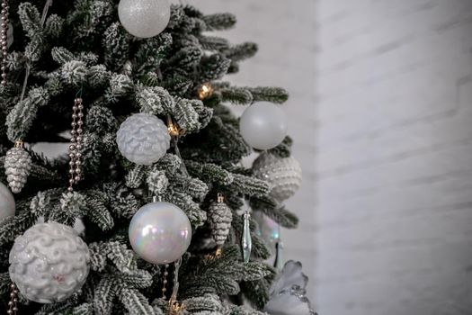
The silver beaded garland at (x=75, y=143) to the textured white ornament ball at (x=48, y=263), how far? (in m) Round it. About 0.18 metres apart.
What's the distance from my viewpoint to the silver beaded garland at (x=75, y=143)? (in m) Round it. About 1.25 metres.
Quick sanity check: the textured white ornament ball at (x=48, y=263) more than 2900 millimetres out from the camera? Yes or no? no
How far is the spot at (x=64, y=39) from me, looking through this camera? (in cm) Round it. Looks like 131 centimetres.
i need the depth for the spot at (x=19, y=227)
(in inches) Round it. Roughly 48 inches from the viewpoint.
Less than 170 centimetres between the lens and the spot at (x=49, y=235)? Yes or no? yes
